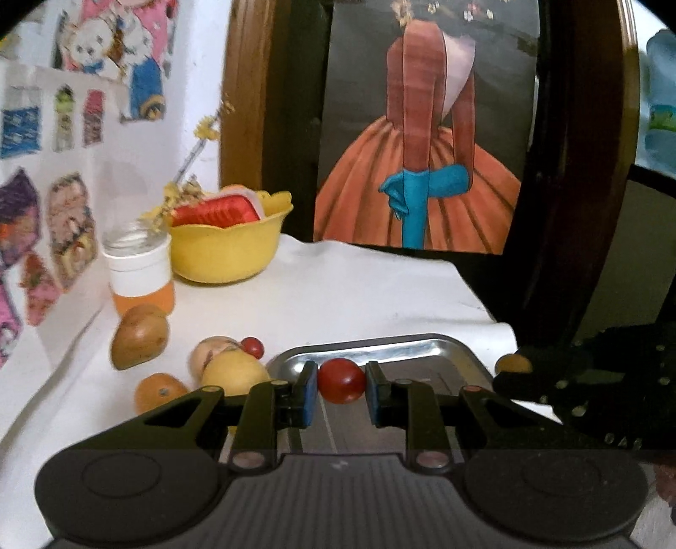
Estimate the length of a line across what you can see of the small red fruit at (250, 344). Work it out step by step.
Actual size ≈ 2.4 cm
Edge pixels: (242, 339), (263, 353)
Size in pixels = sqrt((263 - 242)^2 + (353 - 339)^2) = 25 px
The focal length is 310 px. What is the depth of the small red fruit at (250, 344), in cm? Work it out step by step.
Distance = focal length * actual size / size in pixels = 310 * 2.4 / 25 = 29.8 cm
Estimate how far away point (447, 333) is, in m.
0.352
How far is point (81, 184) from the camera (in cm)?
21.8
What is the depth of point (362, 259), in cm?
52.8
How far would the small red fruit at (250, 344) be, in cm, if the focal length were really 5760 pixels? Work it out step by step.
Distance = focal length * actual size / size in pixels = 5760 * 2.4 / 25 = 553.0 cm
